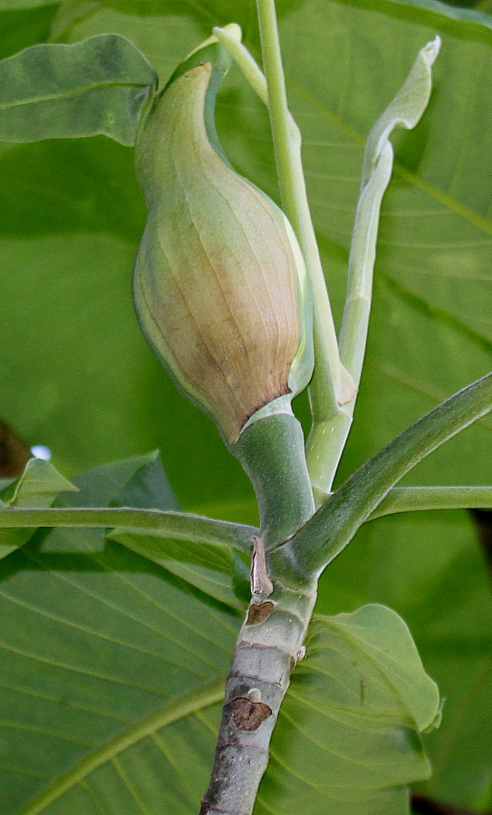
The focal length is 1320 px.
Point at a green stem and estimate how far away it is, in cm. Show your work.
Pixel: (365, 258)
Edges: (318, 501), (438, 37)
Size in the image = √((438 - 318)² + (501 - 37)²) = 479 px
True size ≈ 11.5 cm
Distance from the camera = focal length · true size / size in the image = 1320 · 11.5 / 479 = 31.7 cm
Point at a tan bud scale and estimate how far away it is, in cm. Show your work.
Pixel: (213, 266)
Edges: (172, 84), (235, 441)
Size in the image = √((235 - 172)² + (441 - 84)²) = 363 px
True size ≈ 7.4 cm
Distance from the camera = focal length · true size / size in the image = 1320 · 7.4 / 363 = 26.9 cm
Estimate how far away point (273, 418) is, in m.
0.266
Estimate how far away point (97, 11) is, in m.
0.404
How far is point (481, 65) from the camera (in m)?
0.374
